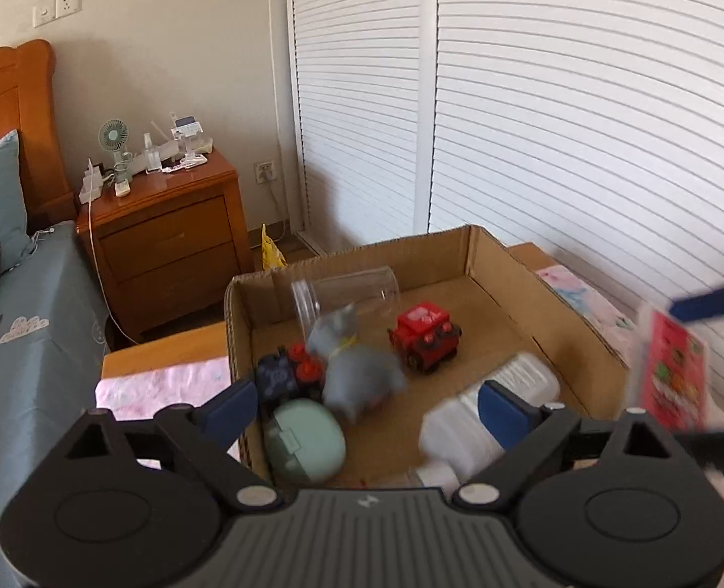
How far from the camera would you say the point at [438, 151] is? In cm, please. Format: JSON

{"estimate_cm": 71.2}

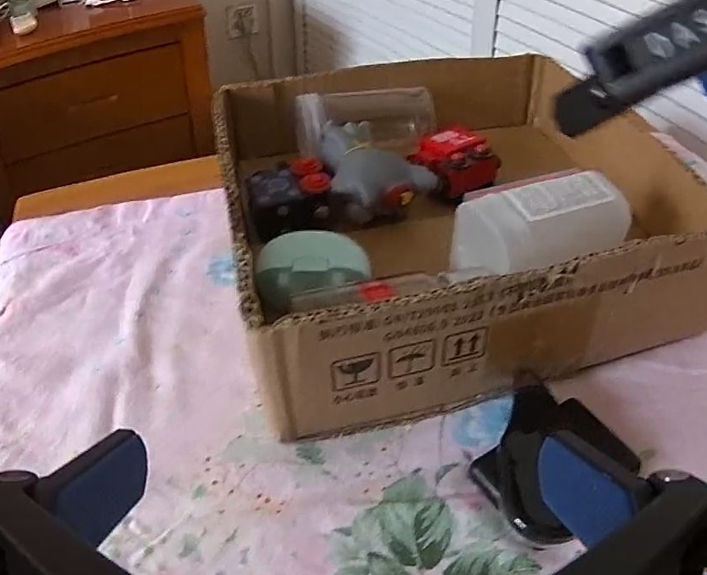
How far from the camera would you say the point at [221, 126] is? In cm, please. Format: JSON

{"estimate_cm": 36.7}

